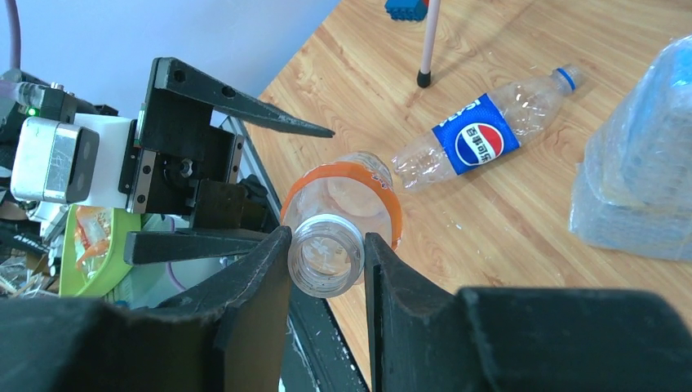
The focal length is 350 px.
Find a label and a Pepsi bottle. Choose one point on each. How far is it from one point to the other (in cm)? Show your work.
Label: at (474, 135), depth: about 40.8 cm
Pepsi bottle: at (512, 112), depth: about 39.5 cm
Offset in the image plane: about 4.6 cm
Depth offset = 40.8 - 39.5 = 1.3 cm
Distance = sqrt(offset in the image plane^2 + depth offset^2) = sqrt(4.6^2 + 1.3^2) = 4.8 cm
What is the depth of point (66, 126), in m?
0.177
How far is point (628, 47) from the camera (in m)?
0.377
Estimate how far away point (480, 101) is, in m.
0.418
